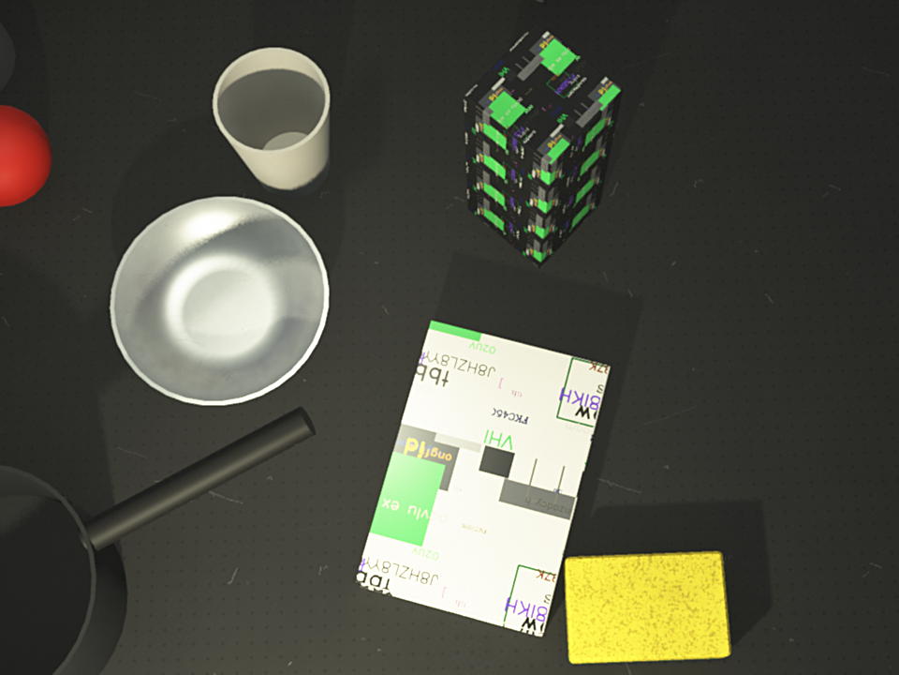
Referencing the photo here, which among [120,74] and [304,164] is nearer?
[304,164]

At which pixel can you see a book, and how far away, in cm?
(484, 478), 100.2 cm

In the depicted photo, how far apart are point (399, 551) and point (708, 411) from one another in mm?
255

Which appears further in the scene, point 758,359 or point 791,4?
point 791,4

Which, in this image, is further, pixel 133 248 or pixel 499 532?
pixel 133 248

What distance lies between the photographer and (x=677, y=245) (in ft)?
3.554

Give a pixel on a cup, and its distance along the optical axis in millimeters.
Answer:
[277,118], 1093 millimeters

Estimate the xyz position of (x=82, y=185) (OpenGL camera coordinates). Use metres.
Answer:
(-0.292, 0.121, -1.111)

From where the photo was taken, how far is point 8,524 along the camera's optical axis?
1031mm

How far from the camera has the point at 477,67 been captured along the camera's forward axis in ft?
3.712

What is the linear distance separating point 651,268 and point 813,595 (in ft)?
0.891

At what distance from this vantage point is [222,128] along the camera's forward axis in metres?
0.996

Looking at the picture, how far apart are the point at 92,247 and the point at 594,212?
39.5cm

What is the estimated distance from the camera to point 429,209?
3.599 ft

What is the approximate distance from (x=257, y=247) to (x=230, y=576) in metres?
0.252

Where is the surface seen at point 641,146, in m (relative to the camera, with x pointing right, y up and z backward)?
(0.153, 0.151, -1.108)

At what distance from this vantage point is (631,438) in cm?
104.1

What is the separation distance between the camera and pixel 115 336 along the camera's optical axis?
1.036m

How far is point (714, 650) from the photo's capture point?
0.965 m
